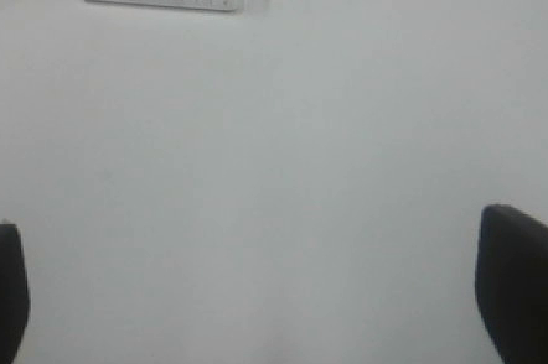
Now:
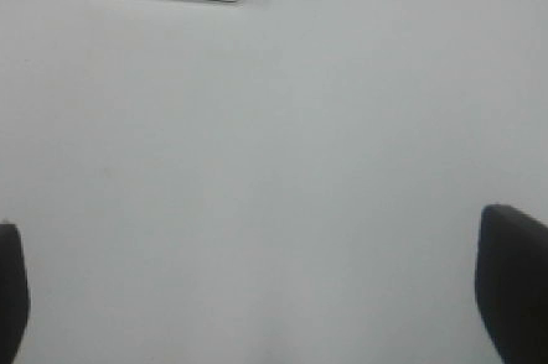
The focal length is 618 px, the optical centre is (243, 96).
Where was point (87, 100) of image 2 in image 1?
[89, 107]
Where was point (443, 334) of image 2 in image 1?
[437, 332]
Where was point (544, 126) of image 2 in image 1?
[536, 130]
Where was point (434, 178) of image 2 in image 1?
[428, 181]
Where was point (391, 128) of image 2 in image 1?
[385, 132]
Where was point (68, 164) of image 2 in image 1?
[71, 168]
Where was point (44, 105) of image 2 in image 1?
[47, 112]
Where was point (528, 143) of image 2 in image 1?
[520, 145]
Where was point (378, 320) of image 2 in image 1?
[374, 318]
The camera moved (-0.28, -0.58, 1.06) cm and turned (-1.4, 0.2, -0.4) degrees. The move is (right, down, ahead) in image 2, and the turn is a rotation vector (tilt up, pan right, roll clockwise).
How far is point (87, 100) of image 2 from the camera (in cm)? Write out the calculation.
In image 1: (89, 107)
Lens distortion: small
With the camera's turn undone = (89, 107) rotated by (1.4, -0.2, 0.4) degrees = (87, 91)
Parallax in y = 91 - 100 = -9 px, too small to triangulate
Estimated depth ~ 39.3 cm
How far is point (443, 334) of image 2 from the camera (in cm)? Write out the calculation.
In image 1: (437, 332)
Lens distortion: small
With the camera's turn undone = (437, 332) rotated by (1.4, -0.2, 0.4) degrees = (431, 316)
Parallax in y = 316 - 334 = -18 px
Pixels from centre = 316 - 96 = 220 px
Depth = (focal length * move down - pixels from centre * move ahead) / parallax = (618 * (-0.58) - 220 * 1.06) / (-18) = (-358.44 - 233.2) / (-18) = -591.64 / (-18) = 32.9 cm
